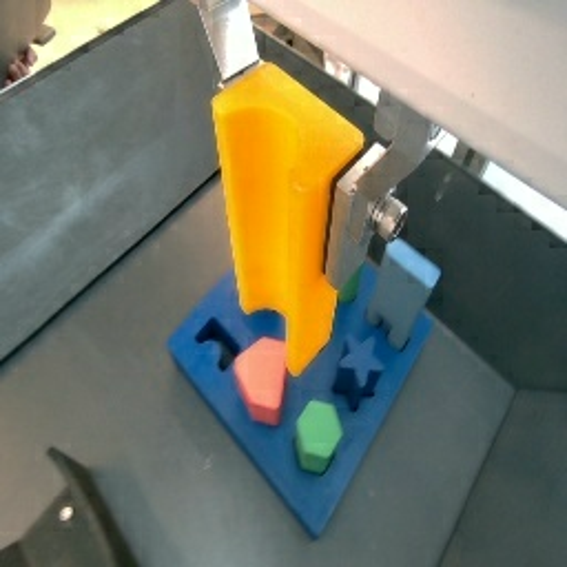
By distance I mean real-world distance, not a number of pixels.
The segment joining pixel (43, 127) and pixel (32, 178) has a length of 5.5 cm.
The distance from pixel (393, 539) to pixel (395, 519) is 1.5 cm.
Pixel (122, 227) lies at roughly 51.2 cm from the camera.
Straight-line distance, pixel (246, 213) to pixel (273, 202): 1.2 cm.
